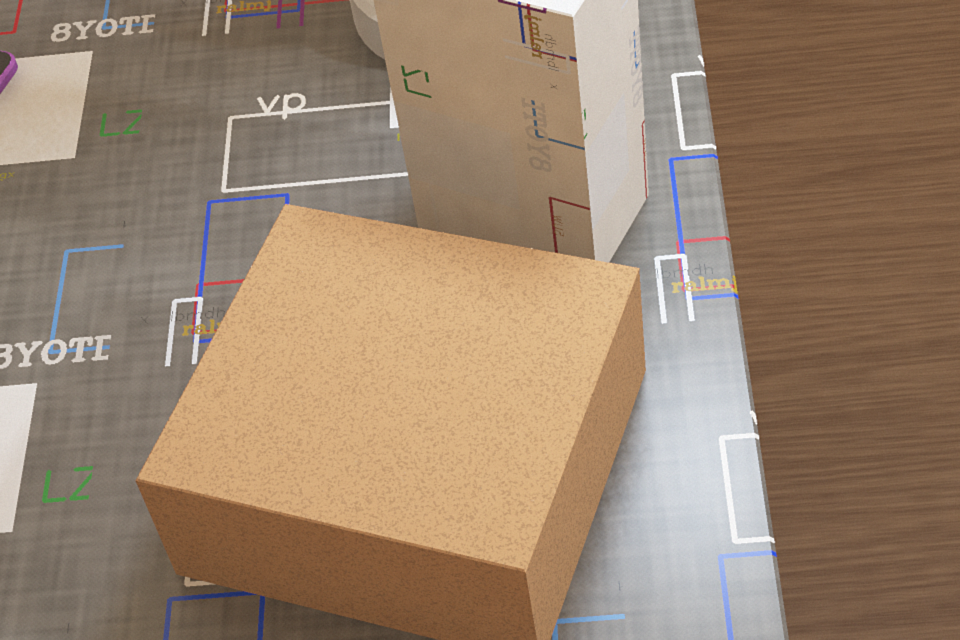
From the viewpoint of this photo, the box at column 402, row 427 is 0.761 metres away.
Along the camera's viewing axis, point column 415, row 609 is 0.765 metres out.
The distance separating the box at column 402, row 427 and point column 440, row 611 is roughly 0.077 metres.
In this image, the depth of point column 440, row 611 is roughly 0.759 metres.
